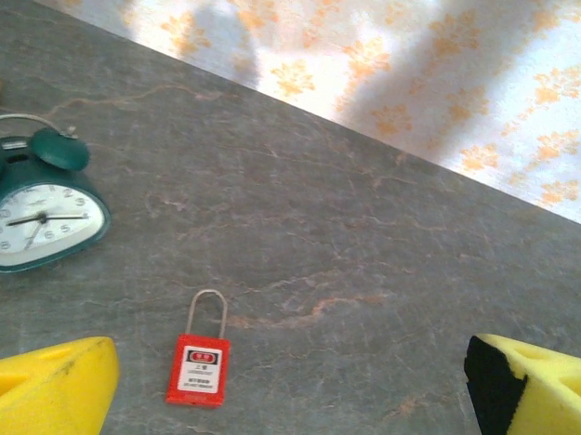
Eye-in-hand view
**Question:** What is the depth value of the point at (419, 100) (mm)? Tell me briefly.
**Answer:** Estimated at 468 millimetres.

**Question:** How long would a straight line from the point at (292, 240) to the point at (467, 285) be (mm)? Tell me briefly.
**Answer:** Around 217 millimetres, point to point.

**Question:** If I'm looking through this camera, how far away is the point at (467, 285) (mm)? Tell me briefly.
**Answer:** Approximately 425 millimetres.

